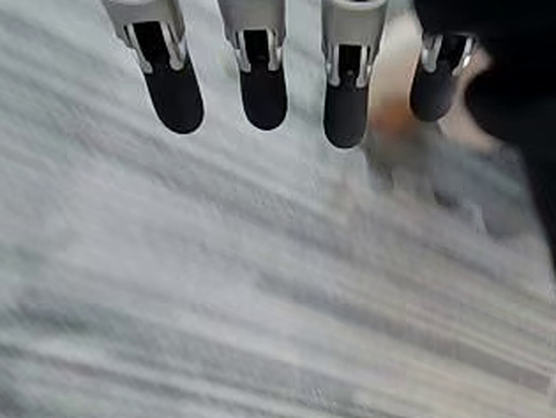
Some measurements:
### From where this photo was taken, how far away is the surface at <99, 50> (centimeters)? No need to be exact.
It's 66 cm away.

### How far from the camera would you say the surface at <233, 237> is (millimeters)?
I'd estimate 668 mm.

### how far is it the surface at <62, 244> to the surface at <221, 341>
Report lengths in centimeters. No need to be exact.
That's roughly 21 cm.

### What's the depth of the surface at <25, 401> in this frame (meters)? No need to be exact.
I'd estimate 0.56 m.

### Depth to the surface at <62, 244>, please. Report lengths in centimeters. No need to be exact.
The depth is 60 cm.

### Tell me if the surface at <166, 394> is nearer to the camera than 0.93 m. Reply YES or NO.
YES

